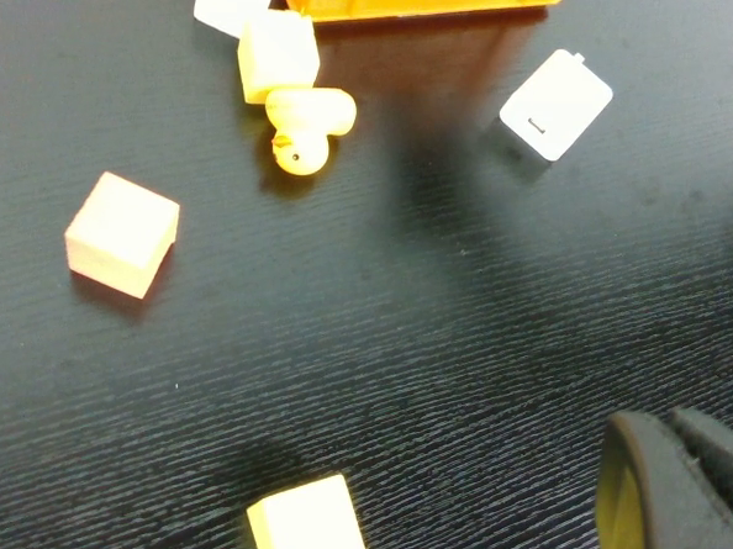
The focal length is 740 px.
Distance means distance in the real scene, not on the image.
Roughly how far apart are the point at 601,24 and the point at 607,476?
1.657ft

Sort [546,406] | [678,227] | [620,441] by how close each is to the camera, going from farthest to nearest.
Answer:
1. [678,227]
2. [546,406]
3. [620,441]

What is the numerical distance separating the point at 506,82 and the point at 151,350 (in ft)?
0.955

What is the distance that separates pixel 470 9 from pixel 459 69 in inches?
1.98

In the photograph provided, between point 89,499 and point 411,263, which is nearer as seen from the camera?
point 89,499

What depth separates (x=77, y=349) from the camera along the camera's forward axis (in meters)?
0.342

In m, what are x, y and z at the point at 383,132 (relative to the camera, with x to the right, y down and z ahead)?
(0.010, -0.085, 0.447)

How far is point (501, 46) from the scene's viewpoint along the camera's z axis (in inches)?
20.03

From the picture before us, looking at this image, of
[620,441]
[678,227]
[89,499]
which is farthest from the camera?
[678,227]

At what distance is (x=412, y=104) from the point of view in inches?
18.25

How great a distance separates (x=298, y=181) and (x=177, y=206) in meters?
0.085

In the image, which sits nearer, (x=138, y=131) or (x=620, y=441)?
(x=620, y=441)

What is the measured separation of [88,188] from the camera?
1.241 ft

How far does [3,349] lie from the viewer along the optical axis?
333 millimetres

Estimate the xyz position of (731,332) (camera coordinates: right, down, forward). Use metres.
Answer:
(0.222, 0.035, 0.456)

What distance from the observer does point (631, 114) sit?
1.689 feet

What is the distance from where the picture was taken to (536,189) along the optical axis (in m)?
0.461

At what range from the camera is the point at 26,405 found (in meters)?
0.326

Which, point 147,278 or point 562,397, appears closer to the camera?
point 147,278

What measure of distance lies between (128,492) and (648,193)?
360 mm

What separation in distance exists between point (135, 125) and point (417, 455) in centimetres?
22.8

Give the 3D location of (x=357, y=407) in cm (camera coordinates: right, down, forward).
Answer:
(-0.5, 6.6, 36.8)

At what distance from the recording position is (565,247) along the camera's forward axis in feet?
1.469
